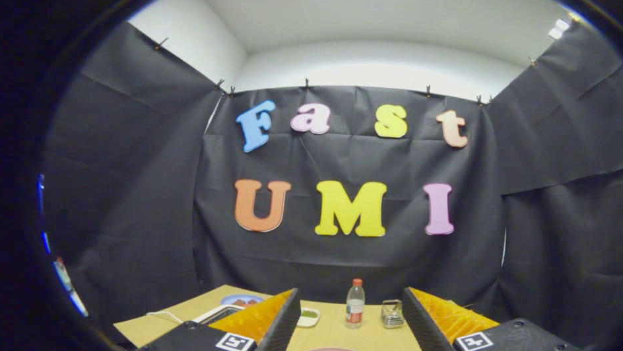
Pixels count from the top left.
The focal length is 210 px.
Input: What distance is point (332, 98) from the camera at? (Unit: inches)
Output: ~50.5in
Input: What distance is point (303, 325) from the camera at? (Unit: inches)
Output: ~22.7in
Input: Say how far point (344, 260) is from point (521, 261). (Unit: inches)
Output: ~37.7in
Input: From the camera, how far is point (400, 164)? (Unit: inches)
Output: ~42.7in
